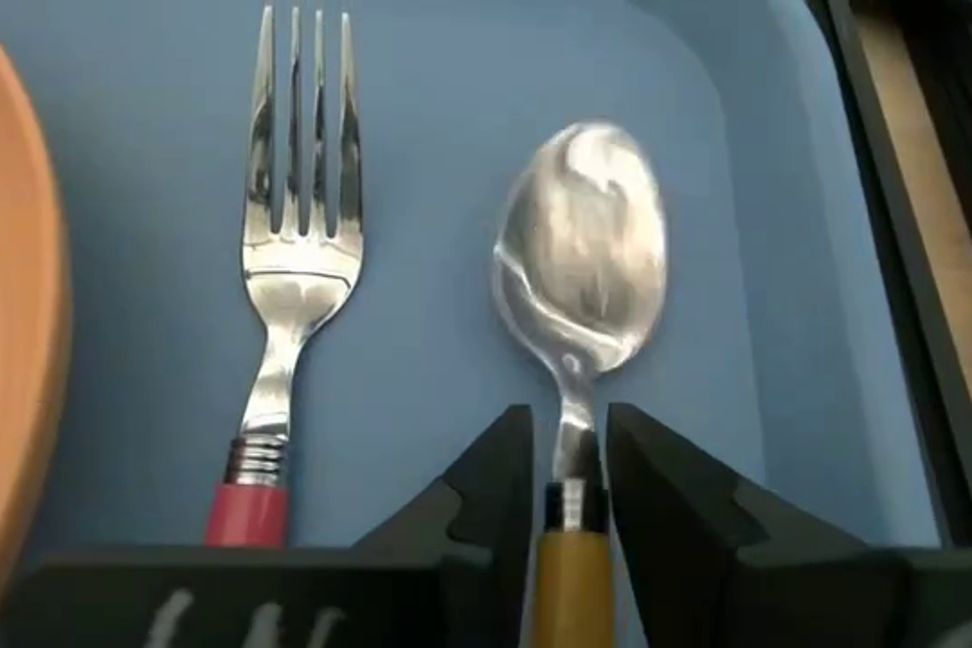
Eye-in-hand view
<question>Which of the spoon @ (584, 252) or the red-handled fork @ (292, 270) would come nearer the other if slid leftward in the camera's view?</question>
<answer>The spoon</answer>
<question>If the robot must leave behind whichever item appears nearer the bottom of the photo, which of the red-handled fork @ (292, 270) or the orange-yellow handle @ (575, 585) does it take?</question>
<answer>The red-handled fork</answer>
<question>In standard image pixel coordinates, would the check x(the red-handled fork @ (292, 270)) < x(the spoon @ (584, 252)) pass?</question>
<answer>Yes</answer>
